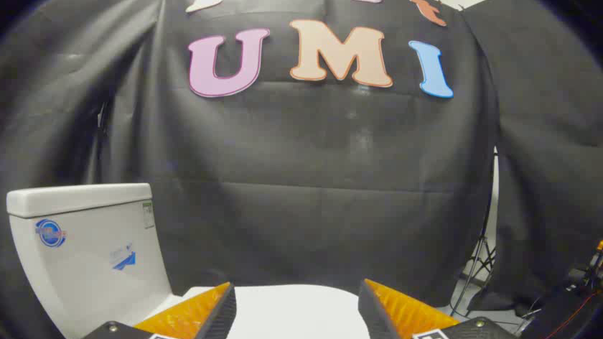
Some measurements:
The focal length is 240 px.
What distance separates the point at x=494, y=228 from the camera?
86 cm
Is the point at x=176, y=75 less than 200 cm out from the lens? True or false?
true
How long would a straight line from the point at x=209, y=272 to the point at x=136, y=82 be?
84 cm
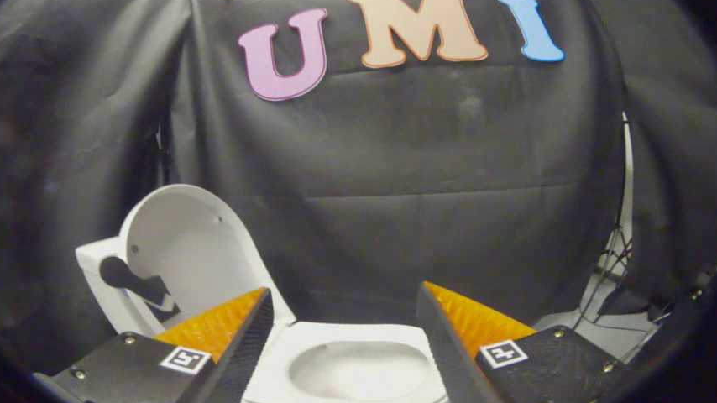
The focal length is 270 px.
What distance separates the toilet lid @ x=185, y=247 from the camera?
41 cm
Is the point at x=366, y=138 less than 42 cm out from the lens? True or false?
false
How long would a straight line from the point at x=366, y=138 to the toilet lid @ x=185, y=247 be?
52 cm
